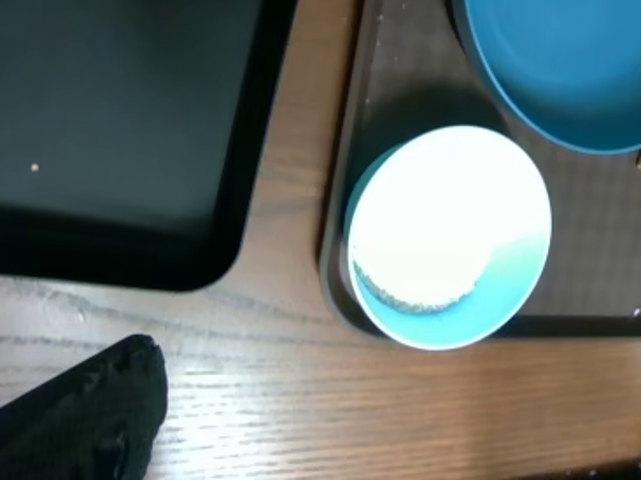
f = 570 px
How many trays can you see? You can see two trays.
Say the move that gets the fingers lined up with the black tray @ (35, 58). Roughly is fine. left: 17 cm; up: 0 cm
Looking at the image, how far left or right of the fingertips is the spot @ (450, 239)? Roughly is fine. right: 3 cm
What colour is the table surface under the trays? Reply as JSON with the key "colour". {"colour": "brown"}
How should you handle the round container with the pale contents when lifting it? Keep it upright and level.
How far is the black tray @ (35, 58) in front of your fingers, counting only the gripper's forward direction? Roughly is fine. 18 cm
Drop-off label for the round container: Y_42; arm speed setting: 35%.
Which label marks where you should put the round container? The round container should go to Y_42.
